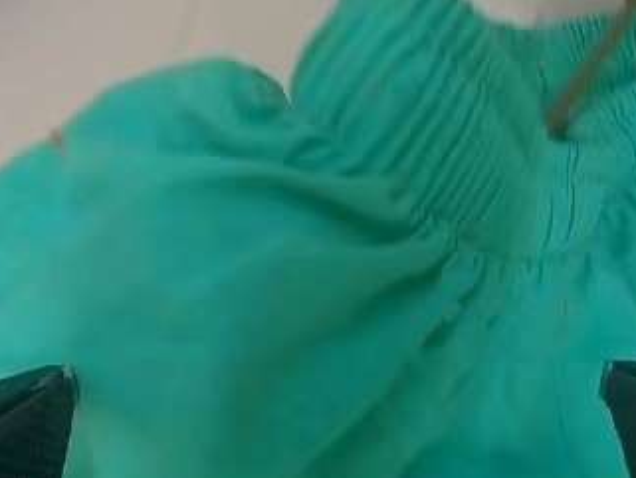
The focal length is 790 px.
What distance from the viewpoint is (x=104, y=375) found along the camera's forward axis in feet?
0.349

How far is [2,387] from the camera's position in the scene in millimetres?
88

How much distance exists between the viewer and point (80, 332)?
4.33 inches

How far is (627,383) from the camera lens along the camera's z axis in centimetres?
10.0
